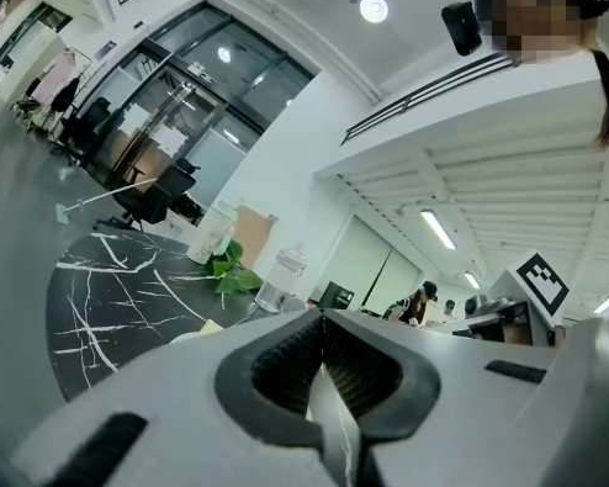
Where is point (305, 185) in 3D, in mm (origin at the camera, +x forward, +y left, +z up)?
(3296, -3, 1061)

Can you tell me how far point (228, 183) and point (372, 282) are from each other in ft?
12.858

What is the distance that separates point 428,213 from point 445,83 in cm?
175.7

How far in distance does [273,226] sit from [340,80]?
3.504m

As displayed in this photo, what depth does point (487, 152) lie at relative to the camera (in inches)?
49.21

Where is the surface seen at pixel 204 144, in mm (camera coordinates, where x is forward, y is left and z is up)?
(2822, 1814, 1688)

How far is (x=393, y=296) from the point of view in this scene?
191.02 inches

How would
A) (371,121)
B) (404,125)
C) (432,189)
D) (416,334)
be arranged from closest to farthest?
(416,334) < (404,125) < (432,189) < (371,121)

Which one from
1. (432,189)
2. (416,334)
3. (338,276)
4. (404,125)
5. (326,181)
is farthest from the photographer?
(338,276)

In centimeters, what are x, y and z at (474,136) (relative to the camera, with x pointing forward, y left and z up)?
(121.6, -166.6, 101.5)

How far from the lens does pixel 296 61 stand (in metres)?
2.979

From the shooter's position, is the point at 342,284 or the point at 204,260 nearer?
the point at 204,260

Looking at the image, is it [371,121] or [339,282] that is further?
[339,282]

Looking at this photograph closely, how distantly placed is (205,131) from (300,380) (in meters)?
3.778

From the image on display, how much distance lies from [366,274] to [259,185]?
3175mm

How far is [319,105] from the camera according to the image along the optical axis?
309.4 cm

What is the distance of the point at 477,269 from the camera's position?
337.4 centimetres

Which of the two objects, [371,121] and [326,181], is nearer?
[371,121]

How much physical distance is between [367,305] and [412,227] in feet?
7.345

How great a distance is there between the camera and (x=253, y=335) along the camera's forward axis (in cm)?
8.1

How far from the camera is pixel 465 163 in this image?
1562mm

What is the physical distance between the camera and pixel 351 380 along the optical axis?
8.1cm

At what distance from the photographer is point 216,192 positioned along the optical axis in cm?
303.6
